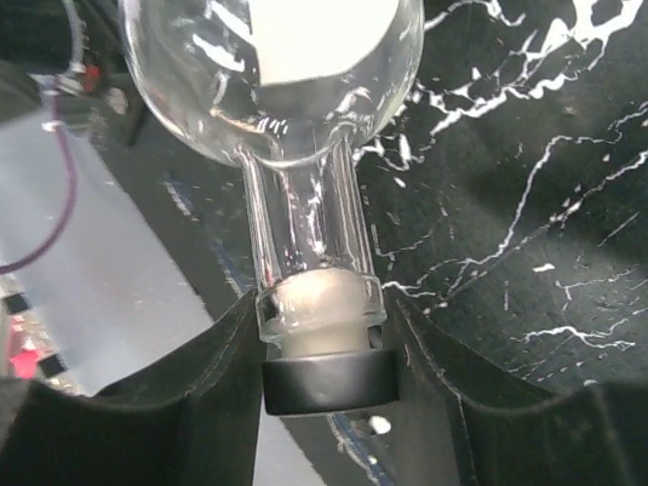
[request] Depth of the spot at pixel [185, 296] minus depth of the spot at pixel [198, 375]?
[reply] By about 0.317 metres.
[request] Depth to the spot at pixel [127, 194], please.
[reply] Depth: 0.414 metres.
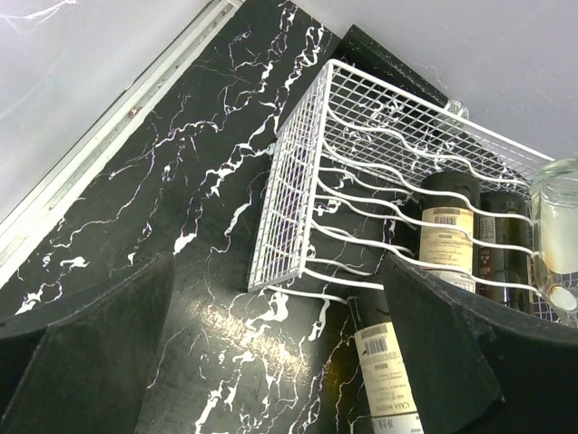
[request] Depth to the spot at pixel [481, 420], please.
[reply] Depth: 0.079 metres.
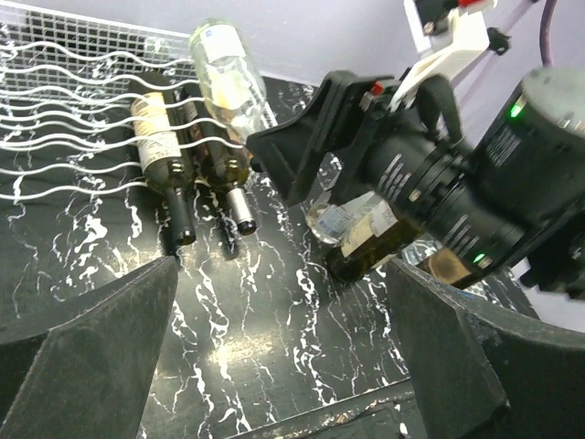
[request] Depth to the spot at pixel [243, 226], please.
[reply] Depth: 0.529 metres.
